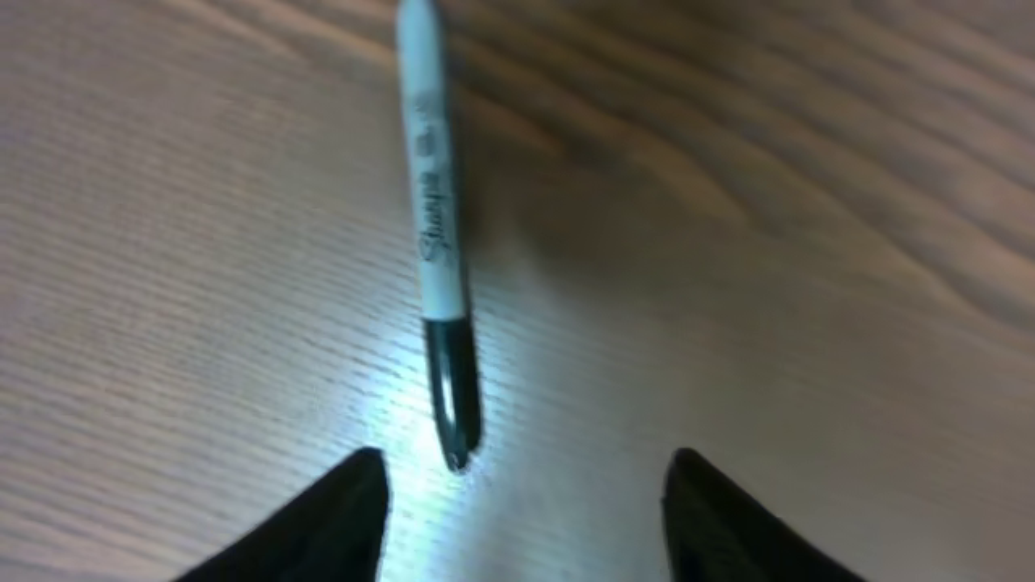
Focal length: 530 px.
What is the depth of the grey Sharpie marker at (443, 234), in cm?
14.6
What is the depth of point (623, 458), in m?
0.173
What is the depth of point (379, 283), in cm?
16.0
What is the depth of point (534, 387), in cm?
16.8
